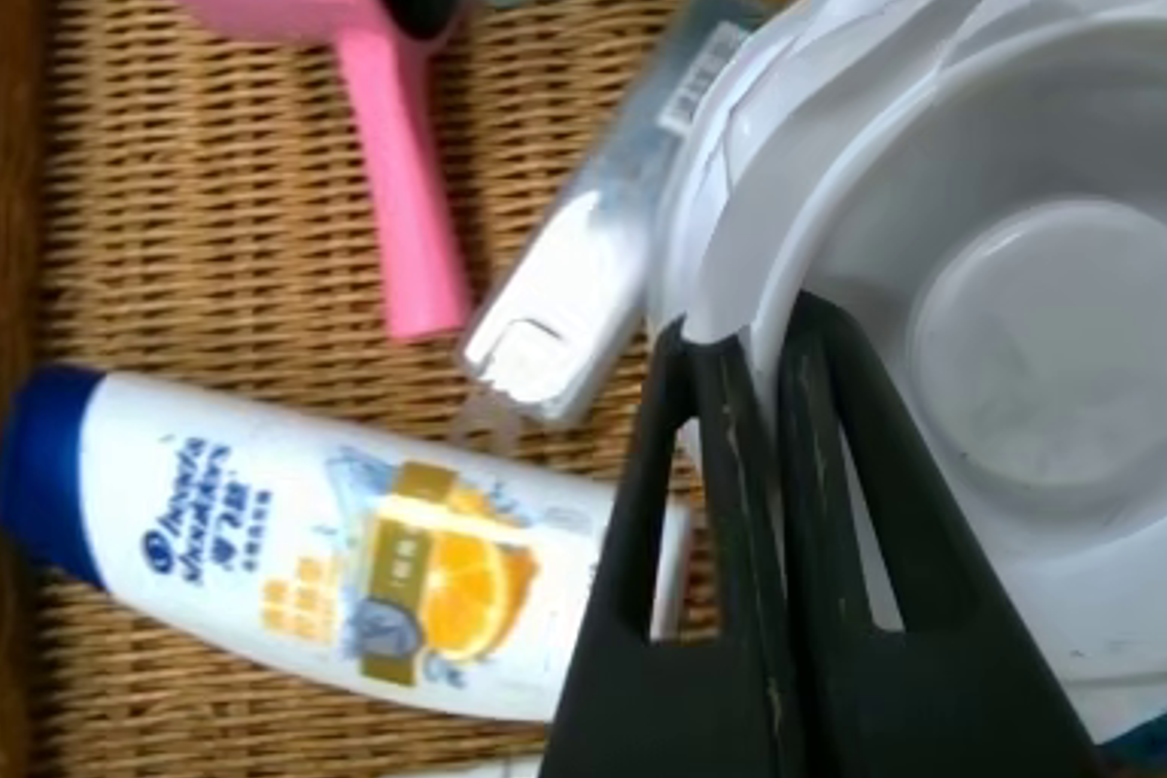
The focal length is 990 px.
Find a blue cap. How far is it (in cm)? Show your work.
Location: (37, 460)
Edges: (45, 366), (45, 563)
Apparent span = 563 - 366 = 197 px
Physical span ≈ 4.8 cm
Distance = focal length · physical span / apparent span = 990 · 4.8 / 197 = 24.1 cm
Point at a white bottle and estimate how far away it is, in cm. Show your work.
Location: (369, 554)
Edges: (262, 660), (319, 421)
Apparent span = √((319 - 262)² + (660 - 421)²) = 246 px
Physical span ≈ 5.6 cm
Distance = focal length · physical span / apparent span = 990 · 5.6 / 246 = 22.5 cm
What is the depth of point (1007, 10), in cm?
10.8
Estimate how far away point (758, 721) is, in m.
0.069
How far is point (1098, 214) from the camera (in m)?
0.126
